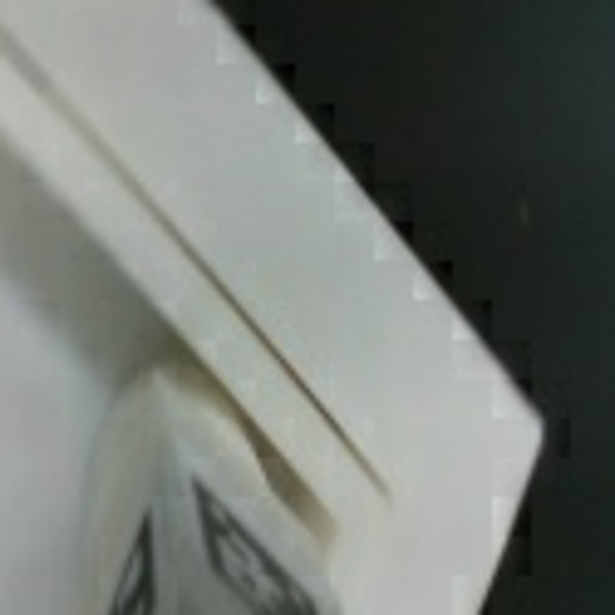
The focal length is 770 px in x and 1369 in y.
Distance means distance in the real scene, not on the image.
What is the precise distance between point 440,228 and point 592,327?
36 mm

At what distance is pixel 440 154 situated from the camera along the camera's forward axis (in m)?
0.162

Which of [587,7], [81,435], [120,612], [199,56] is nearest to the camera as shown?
[120,612]

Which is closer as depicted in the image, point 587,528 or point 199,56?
point 199,56

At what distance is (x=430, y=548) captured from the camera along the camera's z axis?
13.5 centimetres

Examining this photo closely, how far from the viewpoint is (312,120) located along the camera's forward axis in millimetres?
155

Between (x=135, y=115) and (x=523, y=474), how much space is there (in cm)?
7.5

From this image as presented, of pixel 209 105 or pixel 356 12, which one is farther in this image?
pixel 356 12

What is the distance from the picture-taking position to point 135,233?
11.9cm

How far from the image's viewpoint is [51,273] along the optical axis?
0.468 feet

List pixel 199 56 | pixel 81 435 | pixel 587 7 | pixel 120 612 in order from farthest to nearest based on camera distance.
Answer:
pixel 587 7
pixel 81 435
pixel 199 56
pixel 120 612

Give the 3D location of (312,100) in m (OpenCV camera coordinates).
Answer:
(0.001, -0.023, 0.155)

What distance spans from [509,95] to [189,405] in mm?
78

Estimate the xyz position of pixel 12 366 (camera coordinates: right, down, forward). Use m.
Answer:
(-0.056, 0.006, 0.142)

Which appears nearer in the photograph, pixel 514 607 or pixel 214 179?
pixel 214 179

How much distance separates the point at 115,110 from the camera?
0.385ft

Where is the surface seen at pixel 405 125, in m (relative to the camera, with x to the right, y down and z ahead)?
(0.020, -0.021, 0.160)

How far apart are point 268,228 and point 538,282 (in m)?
0.070

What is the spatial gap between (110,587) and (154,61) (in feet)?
0.150

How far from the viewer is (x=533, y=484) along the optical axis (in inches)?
6.79

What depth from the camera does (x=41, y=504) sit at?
145 mm

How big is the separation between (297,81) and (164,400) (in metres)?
0.048

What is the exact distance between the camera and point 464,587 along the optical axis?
13.7cm
